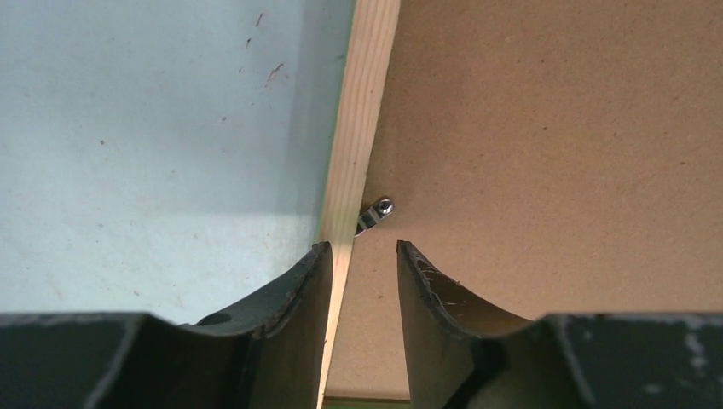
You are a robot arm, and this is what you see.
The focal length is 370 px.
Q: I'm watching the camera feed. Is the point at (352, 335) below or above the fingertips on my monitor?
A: below
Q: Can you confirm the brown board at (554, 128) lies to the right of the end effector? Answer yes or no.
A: yes
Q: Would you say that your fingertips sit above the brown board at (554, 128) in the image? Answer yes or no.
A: no
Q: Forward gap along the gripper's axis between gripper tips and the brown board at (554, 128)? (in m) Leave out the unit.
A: 0.045
